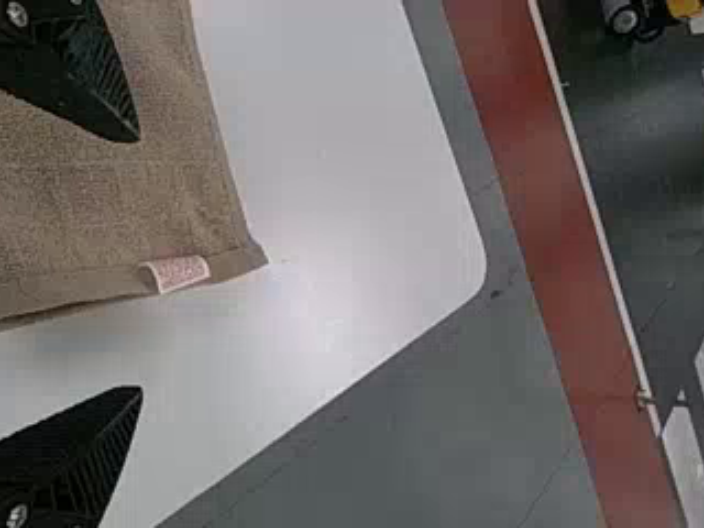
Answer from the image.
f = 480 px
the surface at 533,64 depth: 247.7 cm.
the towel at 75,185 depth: 23.2 cm.
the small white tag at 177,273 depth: 24.7 cm.
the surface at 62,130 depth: 22.9 cm.
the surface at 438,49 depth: 190.9 cm.
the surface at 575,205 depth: 256.0 cm.
